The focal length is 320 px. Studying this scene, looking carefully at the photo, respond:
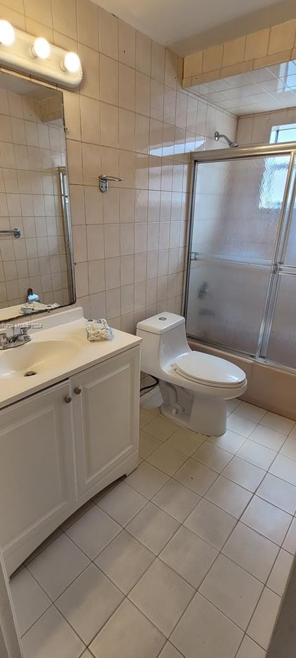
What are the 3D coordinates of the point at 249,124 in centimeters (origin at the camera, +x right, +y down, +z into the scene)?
(81, -164, 253)

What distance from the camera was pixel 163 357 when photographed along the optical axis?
205 cm

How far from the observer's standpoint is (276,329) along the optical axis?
223 cm

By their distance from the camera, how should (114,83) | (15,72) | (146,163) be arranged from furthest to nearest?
(146,163)
(114,83)
(15,72)

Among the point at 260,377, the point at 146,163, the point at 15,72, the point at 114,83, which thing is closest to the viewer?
the point at 15,72

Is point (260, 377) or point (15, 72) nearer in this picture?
point (15, 72)

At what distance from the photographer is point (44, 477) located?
1214 mm

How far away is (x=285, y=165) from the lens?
76.5 inches

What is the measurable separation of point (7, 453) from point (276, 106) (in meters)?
2.79

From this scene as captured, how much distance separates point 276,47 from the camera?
1.56 m

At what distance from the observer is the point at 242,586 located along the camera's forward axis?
1.24 m

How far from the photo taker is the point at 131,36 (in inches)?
61.8

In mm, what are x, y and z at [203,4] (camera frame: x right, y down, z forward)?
(249, -1458, 1409)

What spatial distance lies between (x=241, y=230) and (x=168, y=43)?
45.5 inches

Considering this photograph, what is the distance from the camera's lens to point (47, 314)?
1.55 m

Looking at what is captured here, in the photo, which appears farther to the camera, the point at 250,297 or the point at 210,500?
the point at 250,297

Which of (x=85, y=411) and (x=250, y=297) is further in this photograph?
(x=250, y=297)

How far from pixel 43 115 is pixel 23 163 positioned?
22 centimetres

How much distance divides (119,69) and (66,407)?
1641mm

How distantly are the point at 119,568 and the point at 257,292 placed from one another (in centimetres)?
180

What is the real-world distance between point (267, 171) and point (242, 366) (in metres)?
1.33

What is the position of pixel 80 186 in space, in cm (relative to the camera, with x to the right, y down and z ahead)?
(-33, -69, 152)

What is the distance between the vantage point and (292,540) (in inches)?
55.7
